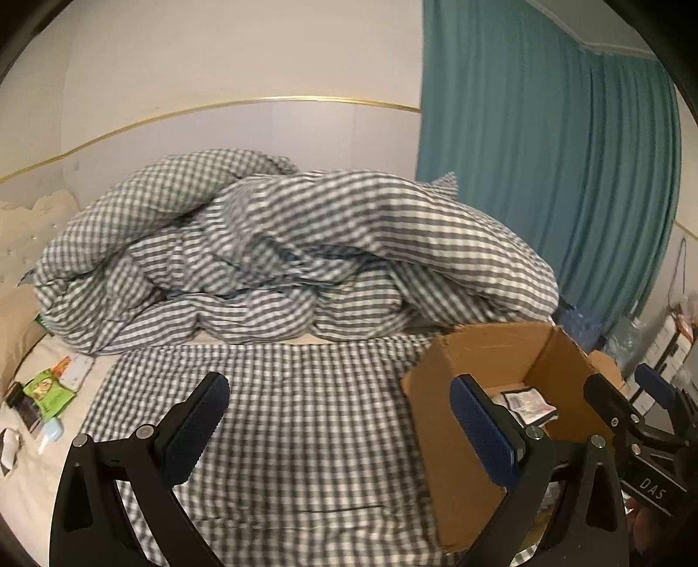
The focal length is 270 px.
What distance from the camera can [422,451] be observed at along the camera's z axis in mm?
298

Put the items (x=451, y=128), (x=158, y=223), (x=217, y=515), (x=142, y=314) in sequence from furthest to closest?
1. (x=451, y=128)
2. (x=142, y=314)
3. (x=158, y=223)
4. (x=217, y=515)

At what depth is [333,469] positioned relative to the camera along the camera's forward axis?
0.321m

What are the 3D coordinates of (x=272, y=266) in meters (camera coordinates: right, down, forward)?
(-0.120, -0.058, 0.471)

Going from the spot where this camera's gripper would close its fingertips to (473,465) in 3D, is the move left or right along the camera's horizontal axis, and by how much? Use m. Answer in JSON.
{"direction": "right", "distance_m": 0.133}

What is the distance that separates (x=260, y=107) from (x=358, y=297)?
1.064 metres

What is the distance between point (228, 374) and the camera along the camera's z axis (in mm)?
457

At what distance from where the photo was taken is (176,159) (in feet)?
1.372

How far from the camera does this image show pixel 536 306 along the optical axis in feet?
1.184

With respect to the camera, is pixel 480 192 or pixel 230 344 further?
pixel 480 192

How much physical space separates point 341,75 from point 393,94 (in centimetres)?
27.0

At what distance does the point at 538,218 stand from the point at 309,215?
1997 millimetres

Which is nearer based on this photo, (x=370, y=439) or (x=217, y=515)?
(x=217, y=515)

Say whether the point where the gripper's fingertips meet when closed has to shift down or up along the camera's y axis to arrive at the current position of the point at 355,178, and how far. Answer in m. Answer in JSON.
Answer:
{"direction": "up", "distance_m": 0.224}

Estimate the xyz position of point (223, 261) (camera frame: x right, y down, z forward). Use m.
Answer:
(-0.215, -0.070, 0.468)

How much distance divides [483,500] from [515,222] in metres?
1.959

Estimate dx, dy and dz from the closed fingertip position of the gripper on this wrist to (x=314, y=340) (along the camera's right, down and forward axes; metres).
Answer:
(-0.050, 0.052, 0.424)

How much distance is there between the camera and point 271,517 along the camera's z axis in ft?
0.806

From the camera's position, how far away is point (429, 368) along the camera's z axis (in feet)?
1.124

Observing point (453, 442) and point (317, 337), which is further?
point (317, 337)

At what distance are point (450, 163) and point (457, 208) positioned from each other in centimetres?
117.5

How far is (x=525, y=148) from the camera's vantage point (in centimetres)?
125.6

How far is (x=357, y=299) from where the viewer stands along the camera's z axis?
523 millimetres

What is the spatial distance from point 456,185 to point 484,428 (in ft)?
3.435

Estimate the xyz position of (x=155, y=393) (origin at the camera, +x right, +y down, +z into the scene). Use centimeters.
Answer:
(-34.4, 17.8, 39.8)

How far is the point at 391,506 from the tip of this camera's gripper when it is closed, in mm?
289

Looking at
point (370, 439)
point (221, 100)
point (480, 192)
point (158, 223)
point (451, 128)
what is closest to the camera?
point (370, 439)
